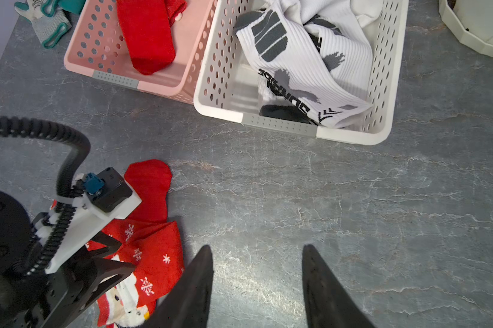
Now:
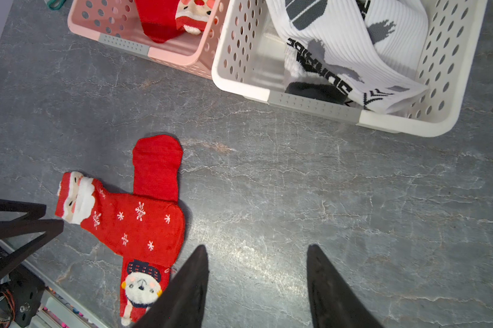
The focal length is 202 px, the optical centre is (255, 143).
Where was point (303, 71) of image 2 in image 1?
[273, 95]
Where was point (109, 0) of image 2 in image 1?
[102, 40]
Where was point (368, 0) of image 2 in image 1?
[320, 37]
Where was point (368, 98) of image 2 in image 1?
[322, 116]
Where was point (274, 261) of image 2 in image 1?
[258, 269]
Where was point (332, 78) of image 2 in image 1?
[294, 101]
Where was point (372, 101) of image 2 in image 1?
[324, 119]
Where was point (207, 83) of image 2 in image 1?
[192, 108]
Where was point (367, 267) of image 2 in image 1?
[341, 266]
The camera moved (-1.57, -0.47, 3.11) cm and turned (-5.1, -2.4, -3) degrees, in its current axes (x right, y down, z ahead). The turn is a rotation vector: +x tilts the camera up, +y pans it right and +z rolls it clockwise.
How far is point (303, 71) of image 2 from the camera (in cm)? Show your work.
Match in image 1: (273, 95)
Lens distortion: small
Corrected for the turn = (273, 95) rotated by (5.1, 2.4, 3) degrees = (285, 77)
Disparity in x = 285 - 303 = -18 px
Pixels from centre = 285 - 255 = 30 px
Depth = (focal length * move right - pixels from centre * move ahead) / disparity = (202 * (-1.57) - 30 * 3.11) / (-18) = (-317.14 - 93.3) / (-18) = -410.44 / (-18) = 22.8 cm
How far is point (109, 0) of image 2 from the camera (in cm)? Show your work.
Match in image 1: (102, 40)
Lens distortion: small, but non-square pixels can throw off triangulation
Depth ~ 28.0 cm
